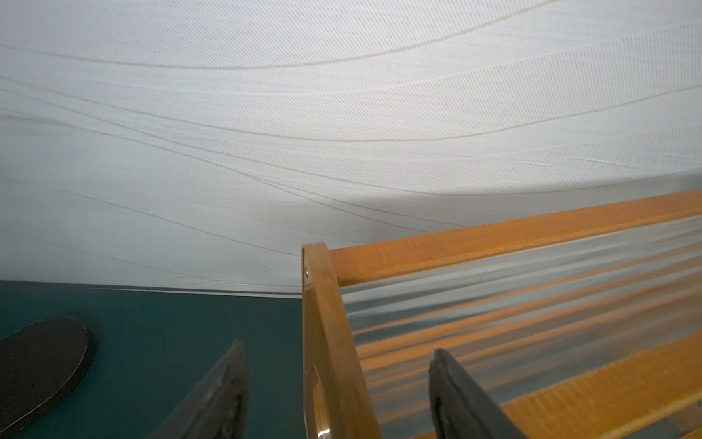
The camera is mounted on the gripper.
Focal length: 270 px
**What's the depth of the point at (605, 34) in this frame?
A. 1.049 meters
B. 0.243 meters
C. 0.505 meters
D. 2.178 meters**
B.

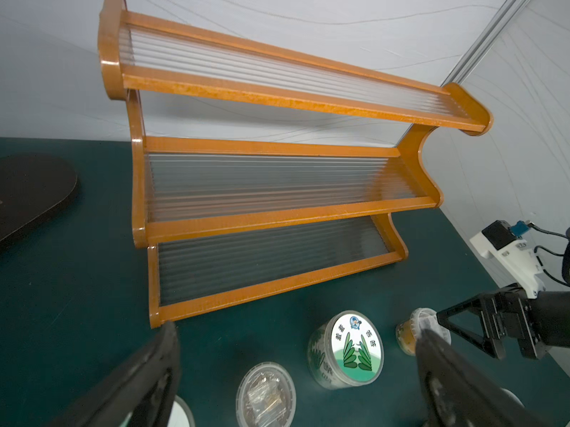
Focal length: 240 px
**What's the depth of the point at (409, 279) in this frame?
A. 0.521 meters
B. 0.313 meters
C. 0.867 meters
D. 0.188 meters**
A.

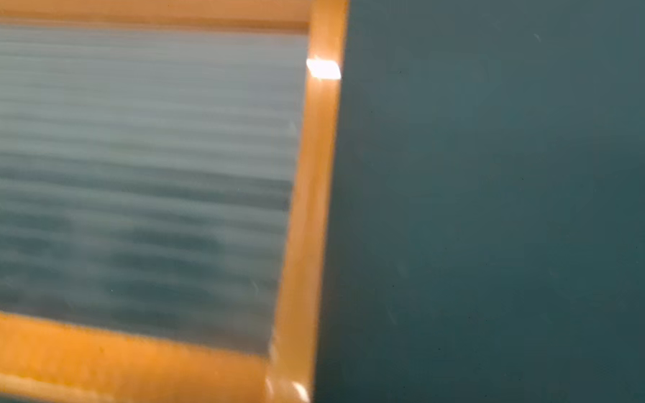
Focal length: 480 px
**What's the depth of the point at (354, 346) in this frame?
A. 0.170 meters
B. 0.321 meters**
A.

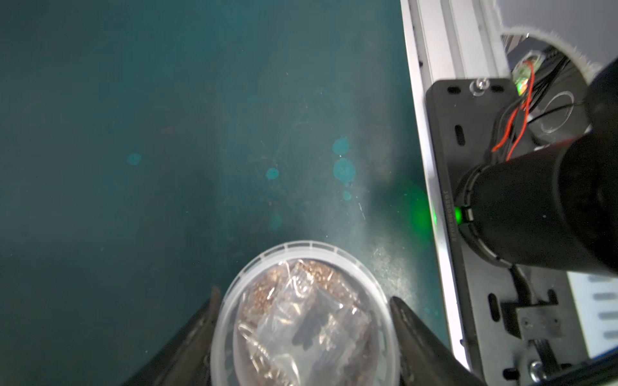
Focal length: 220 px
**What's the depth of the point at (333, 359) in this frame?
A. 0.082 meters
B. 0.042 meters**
A.

